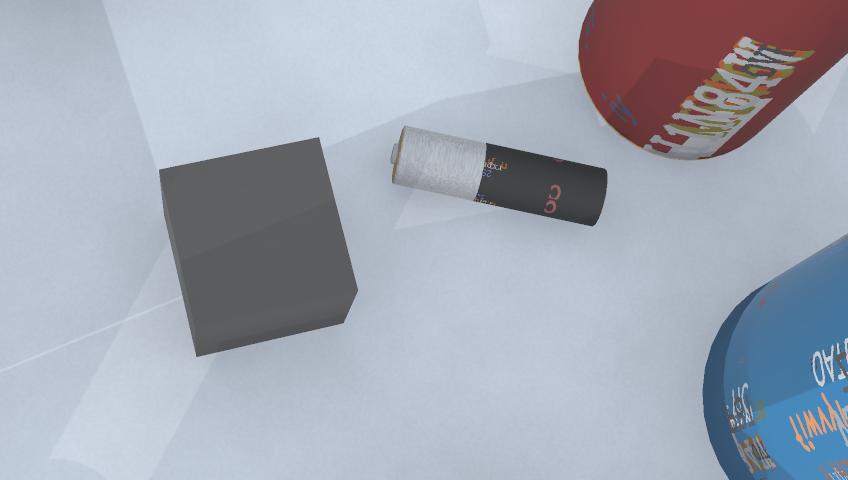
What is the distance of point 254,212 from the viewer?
0.304 meters

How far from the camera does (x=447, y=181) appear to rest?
33.7cm

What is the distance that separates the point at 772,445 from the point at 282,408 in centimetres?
11.0

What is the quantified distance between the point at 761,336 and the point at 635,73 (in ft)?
0.216

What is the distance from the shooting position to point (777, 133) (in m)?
0.365

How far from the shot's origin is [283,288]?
30.1 centimetres

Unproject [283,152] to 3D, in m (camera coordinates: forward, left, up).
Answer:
(0.308, 0.030, 0.019)

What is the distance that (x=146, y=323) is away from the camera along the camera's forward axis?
33.0 cm

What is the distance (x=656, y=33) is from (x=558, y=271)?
6.8 centimetres

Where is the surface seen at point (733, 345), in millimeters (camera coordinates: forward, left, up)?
(329, -71, -24)

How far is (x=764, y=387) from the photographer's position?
305 millimetres

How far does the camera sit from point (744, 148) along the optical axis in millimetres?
363

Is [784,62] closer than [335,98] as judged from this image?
Yes

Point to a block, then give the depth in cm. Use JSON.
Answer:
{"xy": [257, 245], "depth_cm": 30.2}

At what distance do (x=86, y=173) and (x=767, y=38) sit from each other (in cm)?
15.9

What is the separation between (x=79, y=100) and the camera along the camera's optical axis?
34.1 cm

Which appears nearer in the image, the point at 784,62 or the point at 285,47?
the point at 784,62

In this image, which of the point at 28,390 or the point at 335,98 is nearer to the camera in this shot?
the point at 28,390
